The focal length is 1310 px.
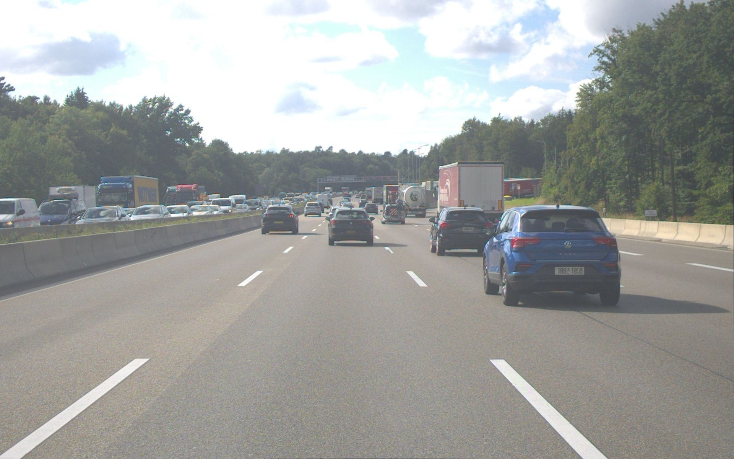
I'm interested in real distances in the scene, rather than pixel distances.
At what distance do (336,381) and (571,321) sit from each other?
6.47 m

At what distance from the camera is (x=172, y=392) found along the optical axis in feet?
35.2

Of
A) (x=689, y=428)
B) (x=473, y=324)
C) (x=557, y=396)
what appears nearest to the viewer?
(x=689, y=428)

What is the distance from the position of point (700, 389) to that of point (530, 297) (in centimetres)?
769

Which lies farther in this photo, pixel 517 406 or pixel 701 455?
pixel 517 406

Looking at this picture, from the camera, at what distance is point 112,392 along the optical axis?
10730 millimetres

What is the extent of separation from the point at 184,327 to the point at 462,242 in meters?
22.9

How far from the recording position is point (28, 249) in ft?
84.7

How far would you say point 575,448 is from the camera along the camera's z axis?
827 cm

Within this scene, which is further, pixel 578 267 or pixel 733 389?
pixel 578 267

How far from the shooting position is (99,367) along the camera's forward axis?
12.5m

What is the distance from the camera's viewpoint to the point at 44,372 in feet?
39.5

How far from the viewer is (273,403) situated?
33.4ft

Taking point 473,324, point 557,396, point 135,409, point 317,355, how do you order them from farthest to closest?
point 473,324, point 317,355, point 557,396, point 135,409

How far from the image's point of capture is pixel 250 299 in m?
21.4

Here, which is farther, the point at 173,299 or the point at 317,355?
the point at 173,299

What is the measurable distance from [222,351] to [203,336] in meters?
1.55

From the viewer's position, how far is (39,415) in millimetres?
9666

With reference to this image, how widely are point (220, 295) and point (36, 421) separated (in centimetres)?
1320

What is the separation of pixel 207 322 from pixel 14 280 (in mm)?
8065

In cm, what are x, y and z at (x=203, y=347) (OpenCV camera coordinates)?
(-176, 132, 1429)

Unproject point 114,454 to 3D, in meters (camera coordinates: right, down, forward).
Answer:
(-1.53, 1.40, 8.04)

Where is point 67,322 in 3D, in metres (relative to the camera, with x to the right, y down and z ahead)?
(-3.91, 1.28, 17.24)
